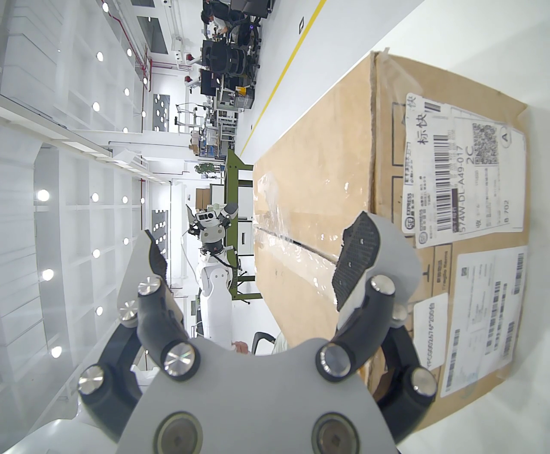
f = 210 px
How far is point (244, 33) from me, looking through this camera (meters)?

3.10 m

How far is point (349, 286) from me, looking through this camera (meters)?

0.08 m

How far is point (441, 372) from me, looking through this camera (meters)?

0.12 m

How far is point (285, 173) from me, looking through this camera (meters)?

0.22 m

How far is point (114, 76) from me, looking through this camera (meters)?

4.69 m

How far is point (159, 71) from me, looking through this camera (meters)?

5.55 m

How far is point (159, 71) away from point (244, 33) (meters)?

3.86 m

